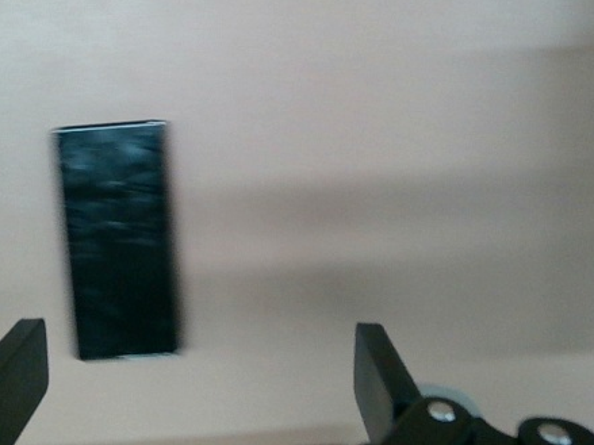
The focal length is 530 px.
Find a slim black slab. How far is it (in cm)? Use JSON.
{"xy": [111, 162], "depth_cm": 34.8}
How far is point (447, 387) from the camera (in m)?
0.367
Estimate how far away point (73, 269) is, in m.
0.353
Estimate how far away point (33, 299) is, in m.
0.355
